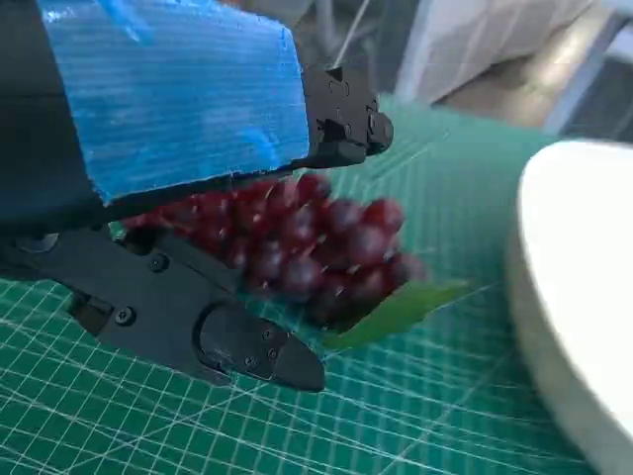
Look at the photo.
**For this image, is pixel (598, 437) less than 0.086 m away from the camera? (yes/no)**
no

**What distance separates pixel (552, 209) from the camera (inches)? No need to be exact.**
10 in

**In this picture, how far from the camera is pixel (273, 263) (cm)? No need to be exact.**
18 cm

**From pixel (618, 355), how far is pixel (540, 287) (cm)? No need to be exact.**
9 cm

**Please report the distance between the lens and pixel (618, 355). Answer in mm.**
218 mm

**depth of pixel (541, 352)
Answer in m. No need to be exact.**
0.18 m

